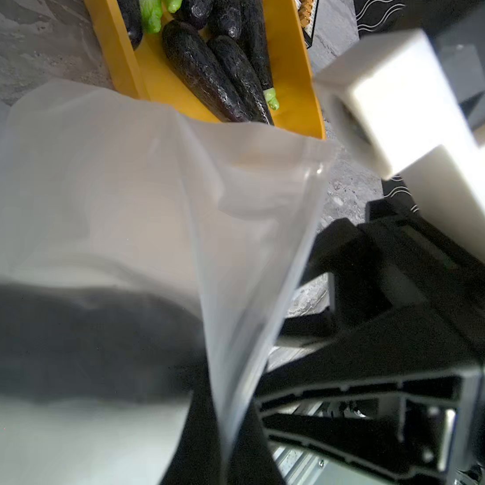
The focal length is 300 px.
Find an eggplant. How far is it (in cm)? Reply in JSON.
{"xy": [207, 74], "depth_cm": 30.9}
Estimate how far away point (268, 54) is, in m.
0.390
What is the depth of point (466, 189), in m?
0.087
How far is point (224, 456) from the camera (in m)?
0.061
